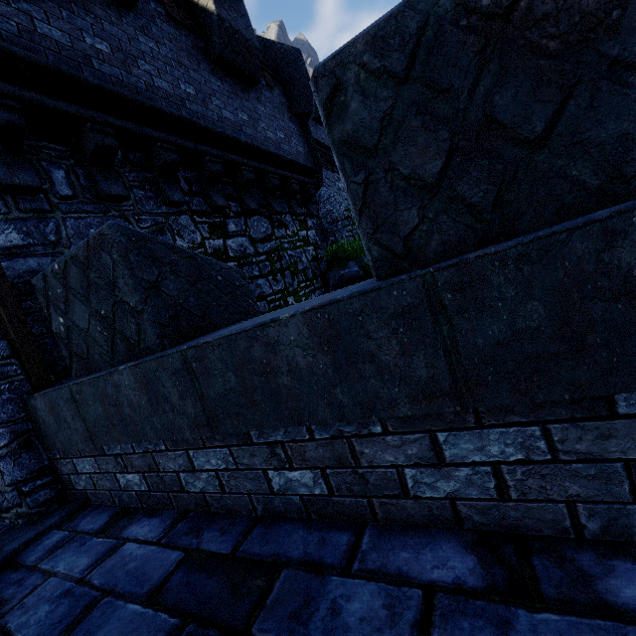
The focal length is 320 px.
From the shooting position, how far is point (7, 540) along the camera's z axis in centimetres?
253

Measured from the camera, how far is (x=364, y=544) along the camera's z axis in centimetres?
139

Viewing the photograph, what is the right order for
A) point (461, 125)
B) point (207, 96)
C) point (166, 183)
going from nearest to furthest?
point (461, 125) → point (166, 183) → point (207, 96)

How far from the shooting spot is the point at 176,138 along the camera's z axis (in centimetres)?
502

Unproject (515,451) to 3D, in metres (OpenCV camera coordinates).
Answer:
(0.70, 0.48, 1.13)

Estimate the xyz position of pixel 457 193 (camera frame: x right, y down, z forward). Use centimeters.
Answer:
(55, -49, 125)

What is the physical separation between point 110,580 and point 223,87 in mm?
7670

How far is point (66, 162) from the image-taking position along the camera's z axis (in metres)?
3.91

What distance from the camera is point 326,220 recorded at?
17031 mm

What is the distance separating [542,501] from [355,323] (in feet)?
3.01

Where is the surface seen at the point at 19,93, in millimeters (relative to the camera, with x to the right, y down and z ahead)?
(-3087, -2316, 3287)

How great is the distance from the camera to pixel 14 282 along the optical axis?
320cm

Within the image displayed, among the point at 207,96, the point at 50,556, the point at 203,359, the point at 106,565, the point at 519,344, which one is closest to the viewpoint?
the point at 519,344

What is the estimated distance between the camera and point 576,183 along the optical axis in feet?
3.59

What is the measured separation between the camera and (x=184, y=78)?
5.45m

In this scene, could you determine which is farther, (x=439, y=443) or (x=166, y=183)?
(x=166, y=183)

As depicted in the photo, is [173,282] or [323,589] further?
[173,282]

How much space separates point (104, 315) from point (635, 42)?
10.3ft

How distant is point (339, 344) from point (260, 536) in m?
1.13

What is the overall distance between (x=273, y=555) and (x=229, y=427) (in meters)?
0.63

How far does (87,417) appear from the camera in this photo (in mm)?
2398

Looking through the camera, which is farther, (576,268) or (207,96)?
(207,96)

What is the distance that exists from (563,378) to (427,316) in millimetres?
453
